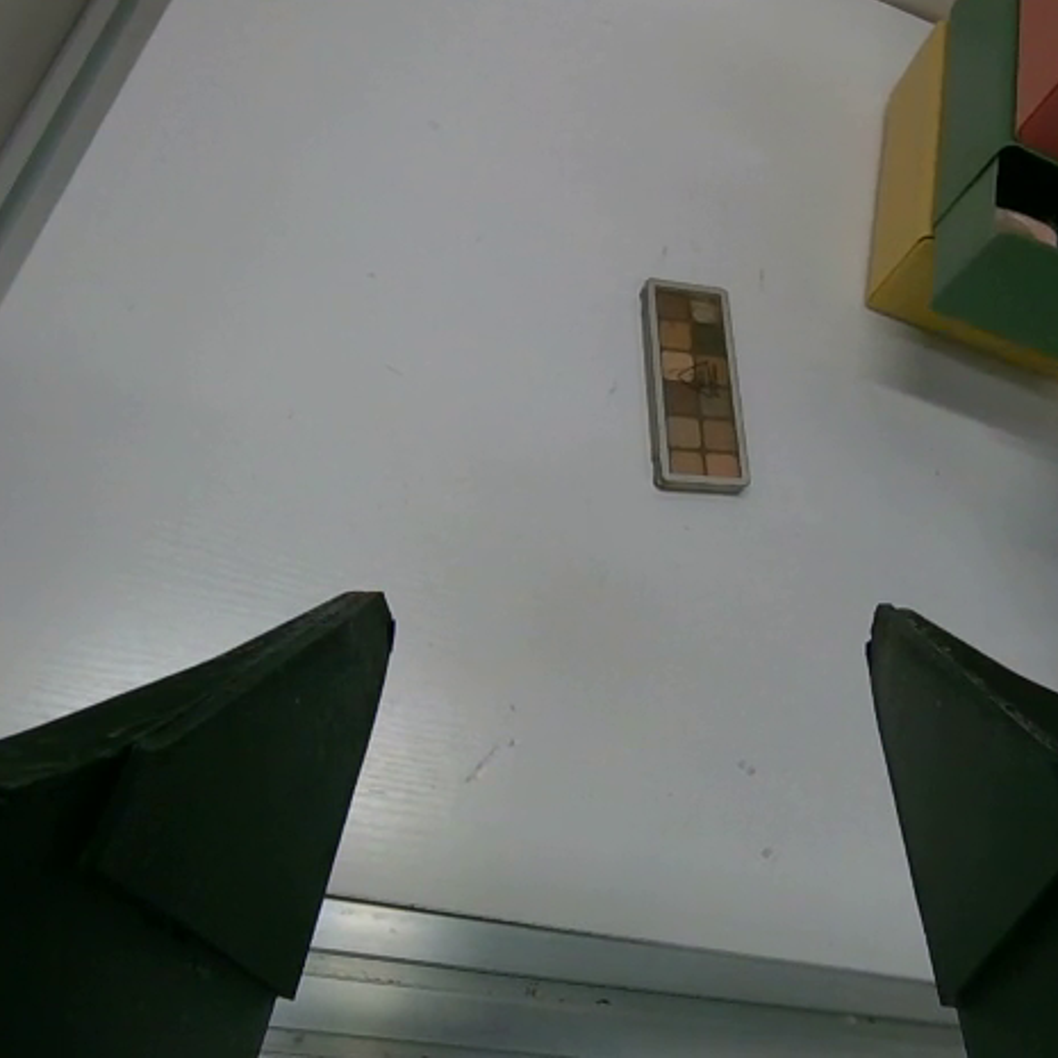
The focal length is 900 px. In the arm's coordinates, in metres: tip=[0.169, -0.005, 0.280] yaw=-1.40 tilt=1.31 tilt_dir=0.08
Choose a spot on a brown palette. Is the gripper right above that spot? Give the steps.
Brown palette: pixel (697, 385)
Where the gripper would land: (442, 800)
Error right in the picture ≈ 0.116 m
Error up in the picture ≈ 0.229 m
Picture right, in the arm's axes = (cos(yaw), sin(yaw)) = (cos(-1.40), sin(-1.40)) = (0.170, -0.985)
Picture up, in the arm's axes = (-sin(yaw), cos(yaw)) = (0.985, 0.170)
Move = error right × picture right + error up × picture up = 0.116 × (0.170, -0.985) + 0.229 × (0.985, 0.170) = (0.245, -0.075) m
Target = tip + move = (0.169, -0.005) + (0.245, -0.075) = (0.414, -0.080) m
Distance to move = √(0.245² + (-0.075)²) = 0.256 m
Lined up (within 0.02 m)? 0.256 ≥ 0.02, so no
